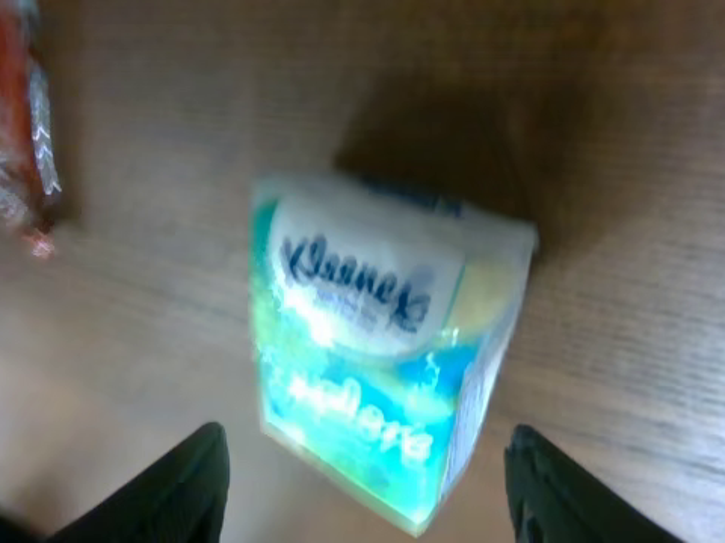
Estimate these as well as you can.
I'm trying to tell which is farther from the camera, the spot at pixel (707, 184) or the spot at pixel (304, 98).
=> spot at pixel (304, 98)
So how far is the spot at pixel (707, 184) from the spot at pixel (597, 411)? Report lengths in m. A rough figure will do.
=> 0.06
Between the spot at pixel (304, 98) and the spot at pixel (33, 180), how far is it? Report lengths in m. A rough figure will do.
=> 0.12
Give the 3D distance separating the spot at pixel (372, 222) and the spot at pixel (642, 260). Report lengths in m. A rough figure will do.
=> 0.06
